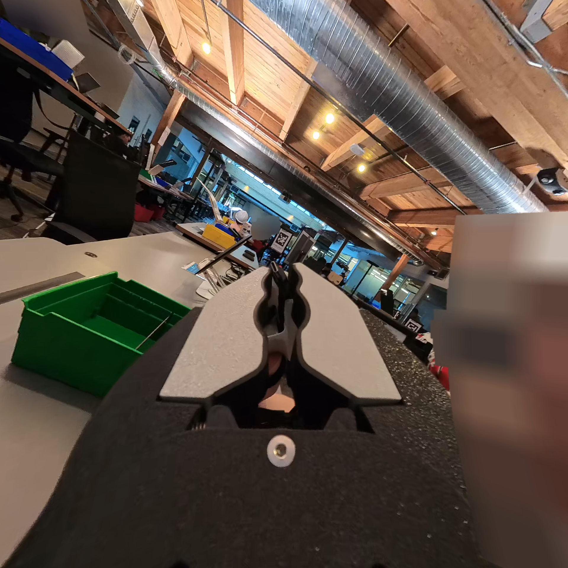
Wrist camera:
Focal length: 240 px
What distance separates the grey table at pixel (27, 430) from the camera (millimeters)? 274 mm
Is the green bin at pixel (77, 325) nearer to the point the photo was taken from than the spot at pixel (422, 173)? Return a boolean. True
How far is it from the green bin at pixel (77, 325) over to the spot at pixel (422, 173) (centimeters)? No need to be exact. 499 cm
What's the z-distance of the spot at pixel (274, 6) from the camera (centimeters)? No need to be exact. 189 cm
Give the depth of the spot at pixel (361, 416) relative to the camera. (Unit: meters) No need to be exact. 0.06 m
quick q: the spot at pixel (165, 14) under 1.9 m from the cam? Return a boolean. False
